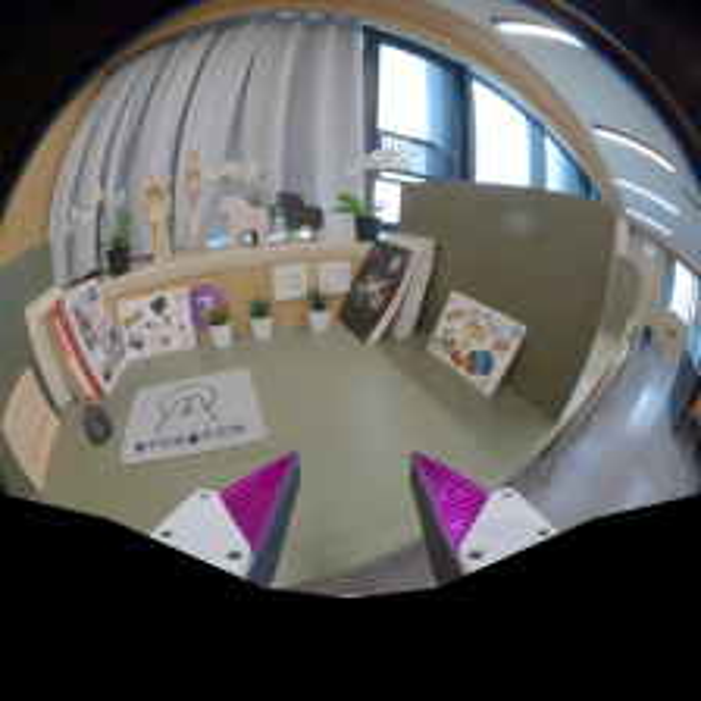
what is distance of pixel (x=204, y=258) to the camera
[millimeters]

About 546 mm.

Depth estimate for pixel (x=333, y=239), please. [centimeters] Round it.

About 78 cm.

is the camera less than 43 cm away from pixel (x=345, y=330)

No.

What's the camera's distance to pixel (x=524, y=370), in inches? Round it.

About 17 in.

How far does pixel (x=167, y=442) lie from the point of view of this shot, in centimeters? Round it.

About 33 cm.

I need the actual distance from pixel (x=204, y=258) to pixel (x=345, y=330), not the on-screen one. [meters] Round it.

About 0.40 m.

